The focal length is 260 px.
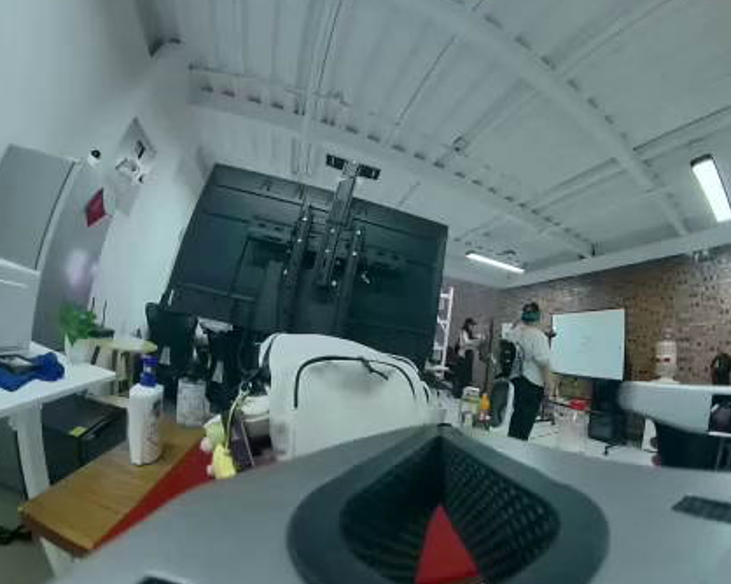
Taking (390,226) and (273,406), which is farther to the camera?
(390,226)

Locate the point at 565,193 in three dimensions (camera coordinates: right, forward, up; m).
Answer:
(2.323, 2.447, 1.232)

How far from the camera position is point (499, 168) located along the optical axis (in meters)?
2.56

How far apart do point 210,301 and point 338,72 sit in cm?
204.2

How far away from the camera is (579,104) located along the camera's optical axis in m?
1.31

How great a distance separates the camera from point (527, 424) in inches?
77.95

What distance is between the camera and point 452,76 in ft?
5.43

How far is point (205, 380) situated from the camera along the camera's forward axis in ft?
7.02

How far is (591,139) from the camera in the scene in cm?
165.8

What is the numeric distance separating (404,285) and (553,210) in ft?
10.36

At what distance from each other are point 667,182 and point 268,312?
394.6 cm

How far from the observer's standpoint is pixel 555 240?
372.0cm

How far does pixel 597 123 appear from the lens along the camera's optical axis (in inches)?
53.31

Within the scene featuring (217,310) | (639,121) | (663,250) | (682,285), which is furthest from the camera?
(663,250)

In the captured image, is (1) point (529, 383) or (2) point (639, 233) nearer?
(1) point (529, 383)

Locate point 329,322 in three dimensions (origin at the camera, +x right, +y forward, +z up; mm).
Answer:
(-152, 1130, -127)

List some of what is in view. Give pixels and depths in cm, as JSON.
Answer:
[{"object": "backpack", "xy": [336, 383], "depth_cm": 47.8}]

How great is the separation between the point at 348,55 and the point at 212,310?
204.4 centimetres
